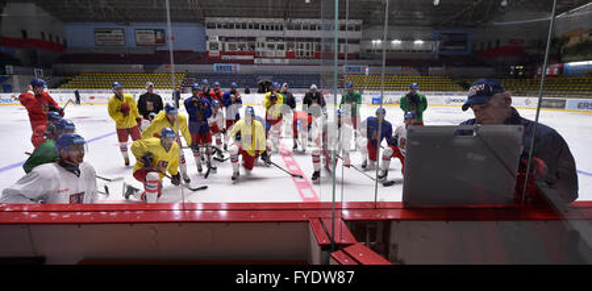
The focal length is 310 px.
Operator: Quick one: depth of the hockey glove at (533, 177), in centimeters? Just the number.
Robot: 199.4
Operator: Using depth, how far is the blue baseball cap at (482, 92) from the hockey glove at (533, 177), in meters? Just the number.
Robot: 0.623
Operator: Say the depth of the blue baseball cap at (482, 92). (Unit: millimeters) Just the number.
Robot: 2005
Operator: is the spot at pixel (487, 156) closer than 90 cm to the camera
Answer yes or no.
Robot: no
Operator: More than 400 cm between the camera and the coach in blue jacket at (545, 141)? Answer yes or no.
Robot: no
